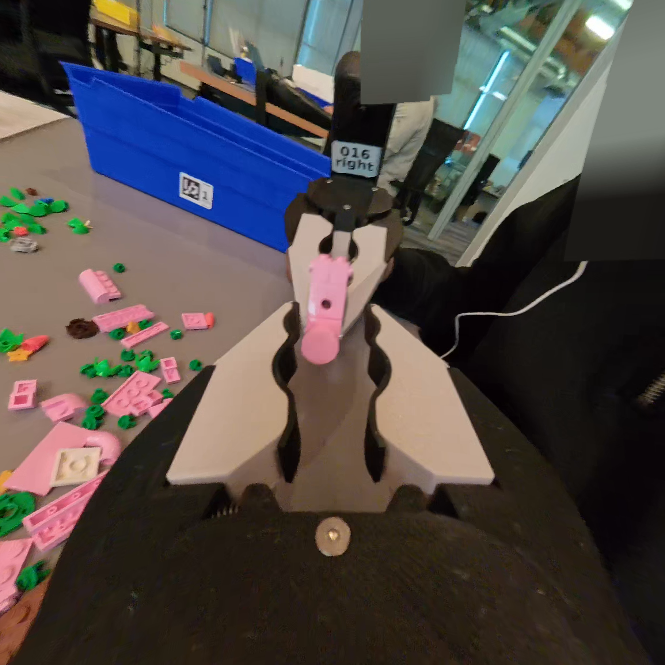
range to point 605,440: 18.0 centimeters
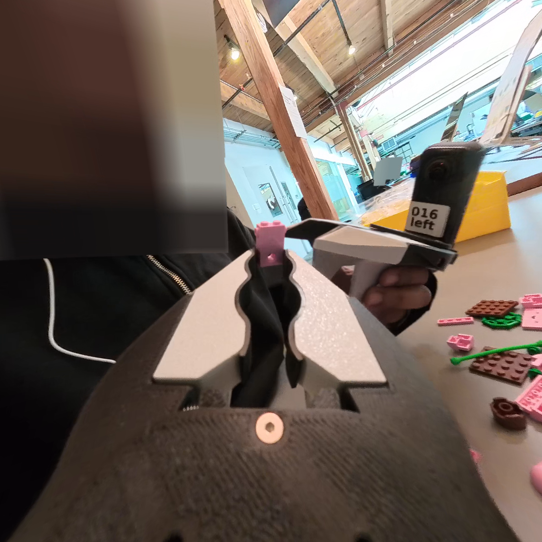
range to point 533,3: 364.7 centimeters
